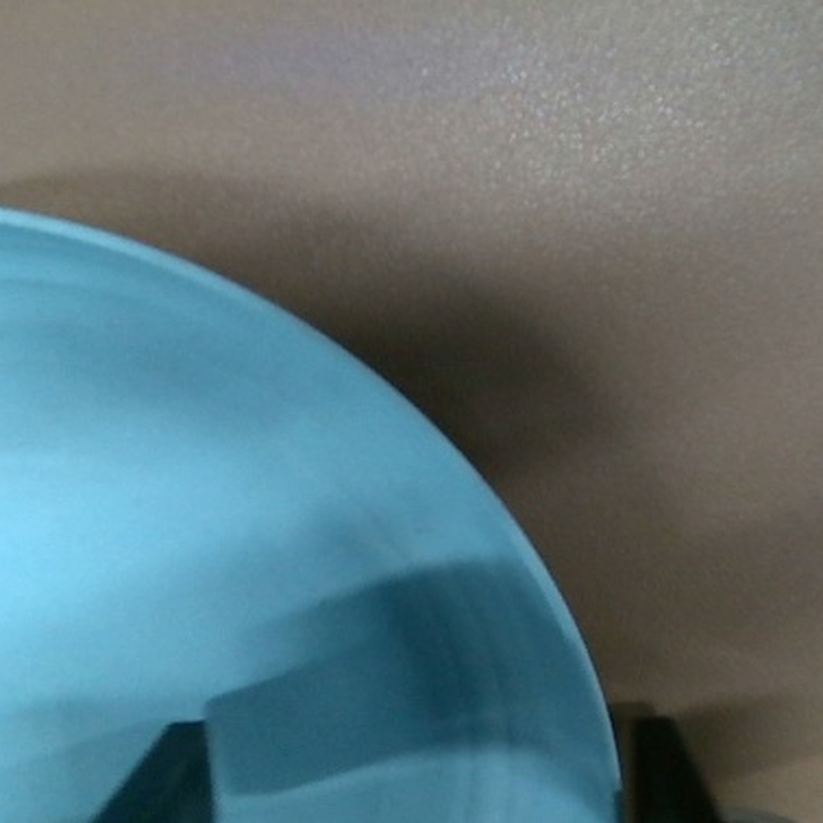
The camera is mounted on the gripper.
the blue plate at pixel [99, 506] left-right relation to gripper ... Left
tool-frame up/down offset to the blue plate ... 5.0 cm up
